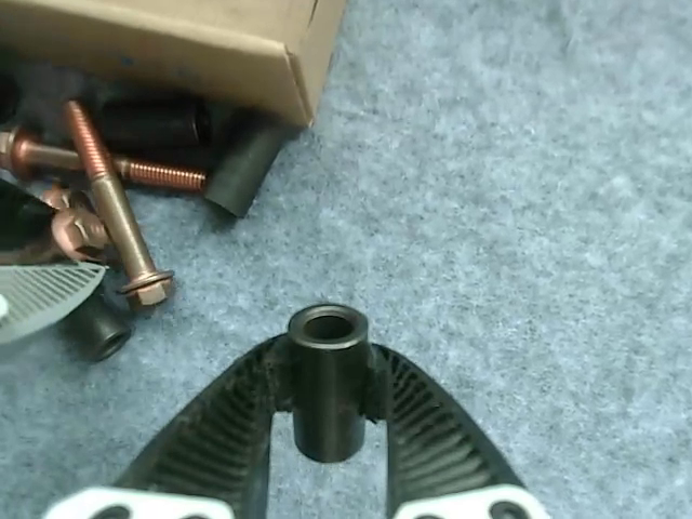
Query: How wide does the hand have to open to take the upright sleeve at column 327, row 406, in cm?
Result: 1.9
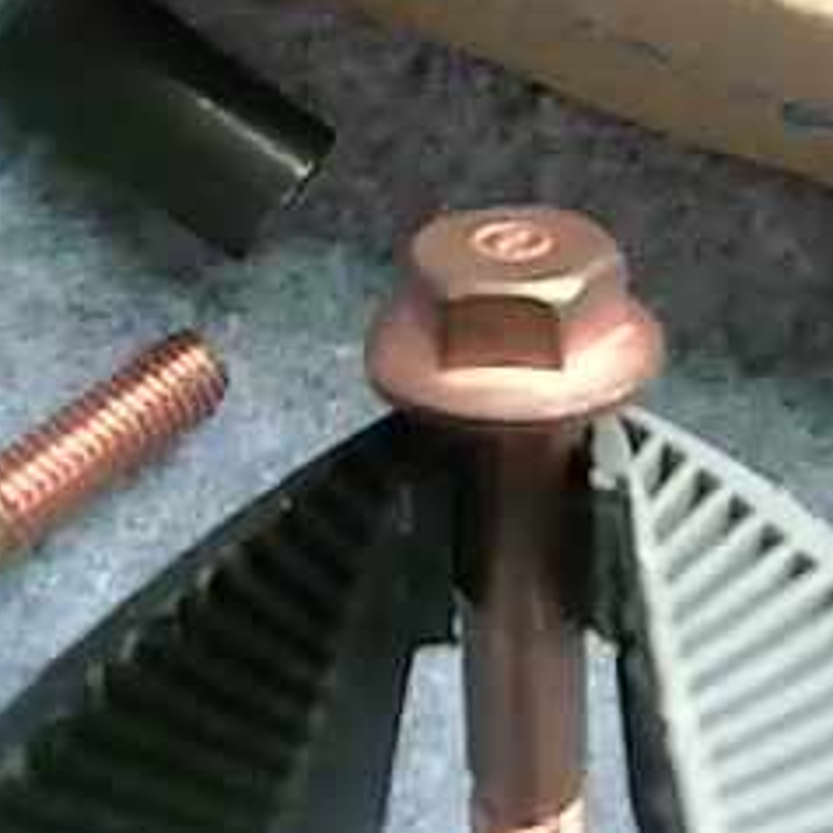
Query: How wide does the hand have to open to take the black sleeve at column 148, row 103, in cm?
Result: 1.8
